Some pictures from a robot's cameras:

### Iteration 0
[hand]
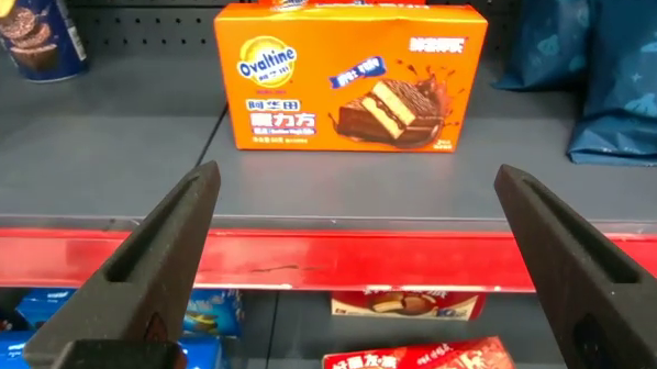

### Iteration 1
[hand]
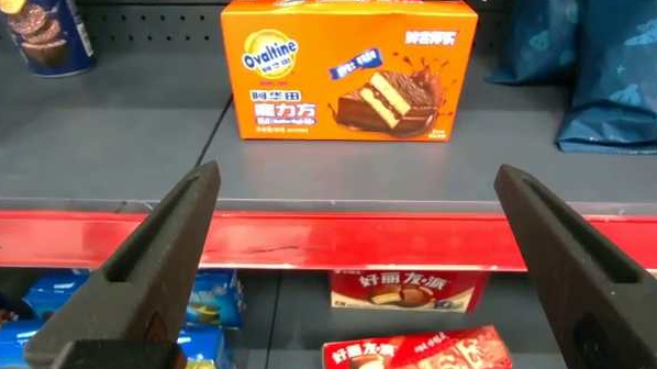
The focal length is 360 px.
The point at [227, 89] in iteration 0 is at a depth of 282 millimeters.
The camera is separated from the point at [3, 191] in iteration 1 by 269 millimeters.
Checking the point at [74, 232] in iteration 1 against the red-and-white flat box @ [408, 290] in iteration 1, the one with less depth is the point at [74, 232] in iteration 1.
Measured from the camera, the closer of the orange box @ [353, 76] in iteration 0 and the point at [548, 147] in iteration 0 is the orange box @ [353, 76] in iteration 0.
